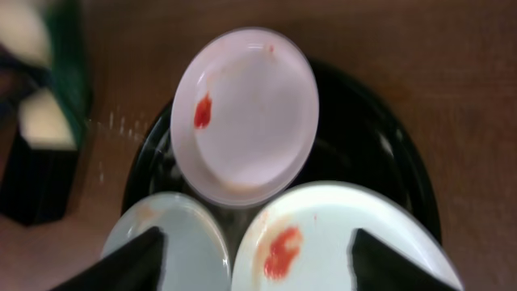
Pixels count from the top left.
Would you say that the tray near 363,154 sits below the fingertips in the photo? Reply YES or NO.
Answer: NO.
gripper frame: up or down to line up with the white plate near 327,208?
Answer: down
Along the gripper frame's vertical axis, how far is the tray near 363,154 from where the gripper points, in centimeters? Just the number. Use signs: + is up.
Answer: -3.5
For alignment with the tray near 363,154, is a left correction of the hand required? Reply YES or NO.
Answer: NO.
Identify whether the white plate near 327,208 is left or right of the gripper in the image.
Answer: right
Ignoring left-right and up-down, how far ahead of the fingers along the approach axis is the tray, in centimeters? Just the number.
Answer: 14.0
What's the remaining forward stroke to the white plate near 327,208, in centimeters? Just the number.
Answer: 11.3
